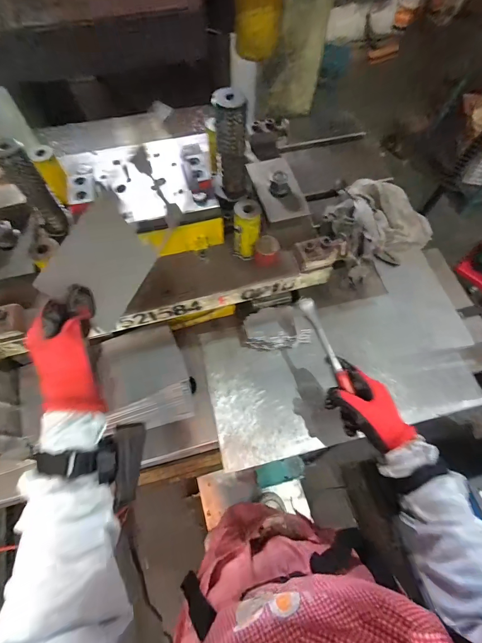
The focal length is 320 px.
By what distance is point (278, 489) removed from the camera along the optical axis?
1236 millimetres

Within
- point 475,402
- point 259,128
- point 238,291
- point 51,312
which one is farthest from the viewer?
point 259,128

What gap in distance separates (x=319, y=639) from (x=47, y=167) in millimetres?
684

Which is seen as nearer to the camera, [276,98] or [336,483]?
[276,98]

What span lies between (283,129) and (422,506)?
2.277 feet

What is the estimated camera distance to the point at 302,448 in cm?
55.5

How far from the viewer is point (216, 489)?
125.6cm

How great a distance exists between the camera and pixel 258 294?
0.561 metres

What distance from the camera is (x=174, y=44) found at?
1063 millimetres

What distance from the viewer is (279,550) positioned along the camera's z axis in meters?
0.443

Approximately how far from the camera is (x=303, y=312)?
50.7 centimetres

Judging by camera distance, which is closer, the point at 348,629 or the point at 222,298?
the point at 348,629

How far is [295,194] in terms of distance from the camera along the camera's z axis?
601 mm

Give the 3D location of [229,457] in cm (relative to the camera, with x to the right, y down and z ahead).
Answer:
(-2.0, 23.6, 54.8)

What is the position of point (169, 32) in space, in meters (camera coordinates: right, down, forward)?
(-0.228, -0.926, 1.013)

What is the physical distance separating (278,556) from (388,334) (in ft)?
1.446

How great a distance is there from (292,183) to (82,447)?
1.805 ft

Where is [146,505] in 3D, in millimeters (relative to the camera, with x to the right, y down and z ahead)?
(-366, 718, 1231)

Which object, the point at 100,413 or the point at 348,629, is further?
the point at 100,413

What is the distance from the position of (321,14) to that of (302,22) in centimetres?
4.5

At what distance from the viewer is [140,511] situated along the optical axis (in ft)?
3.991

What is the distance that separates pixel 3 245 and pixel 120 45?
944 millimetres

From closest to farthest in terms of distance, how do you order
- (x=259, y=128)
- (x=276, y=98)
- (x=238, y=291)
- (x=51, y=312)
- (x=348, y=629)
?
1. (x=348, y=629)
2. (x=51, y=312)
3. (x=238, y=291)
4. (x=259, y=128)
5. (x=276, y=98)
